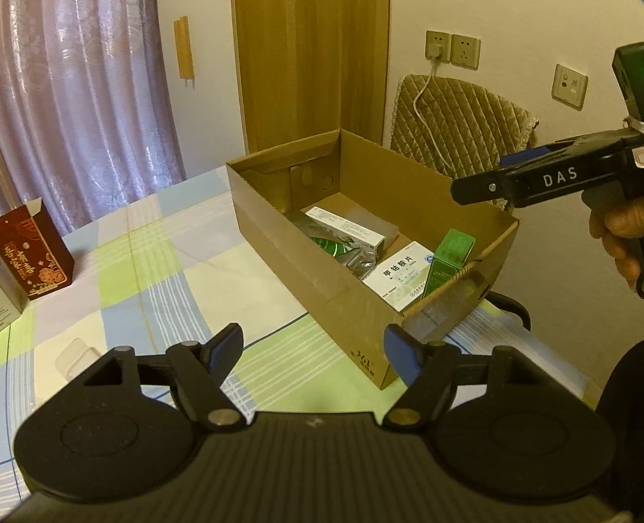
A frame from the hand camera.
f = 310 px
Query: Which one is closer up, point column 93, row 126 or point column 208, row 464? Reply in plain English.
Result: Should be point column 208, row 464.
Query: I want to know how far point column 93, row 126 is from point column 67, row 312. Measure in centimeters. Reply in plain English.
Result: 108.9cm
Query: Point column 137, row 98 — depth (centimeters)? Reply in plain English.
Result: Around 103.7cm.
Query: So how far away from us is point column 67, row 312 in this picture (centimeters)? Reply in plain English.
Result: Around 35.6cm.
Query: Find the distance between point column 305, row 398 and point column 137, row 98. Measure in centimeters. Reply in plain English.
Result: Approximately 137.7cm.
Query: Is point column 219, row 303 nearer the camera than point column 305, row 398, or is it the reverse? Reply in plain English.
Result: I'd say point column 305, row 398.
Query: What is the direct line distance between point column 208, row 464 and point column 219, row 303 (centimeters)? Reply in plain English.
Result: Best guess: 36.0cm.
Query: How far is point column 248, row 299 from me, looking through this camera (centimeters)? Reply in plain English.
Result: That's 39.3cm.
